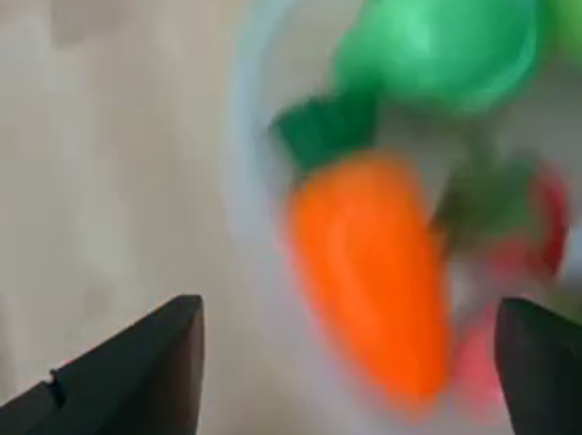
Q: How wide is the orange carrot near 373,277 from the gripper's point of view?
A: Something like 38 mm.
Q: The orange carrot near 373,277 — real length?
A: My estimate is 88 mm.
